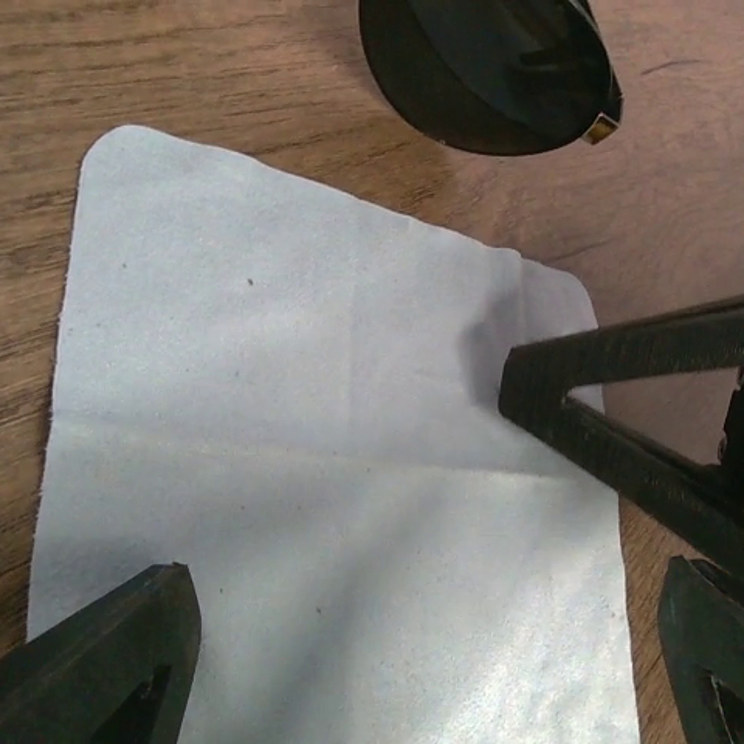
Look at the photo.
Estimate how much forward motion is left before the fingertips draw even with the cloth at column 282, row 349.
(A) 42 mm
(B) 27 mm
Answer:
(A) 42 mm
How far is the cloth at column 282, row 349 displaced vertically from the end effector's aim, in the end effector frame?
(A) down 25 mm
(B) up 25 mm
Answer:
(B) up 25 mm
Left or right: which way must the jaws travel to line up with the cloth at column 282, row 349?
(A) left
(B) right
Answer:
(A) left
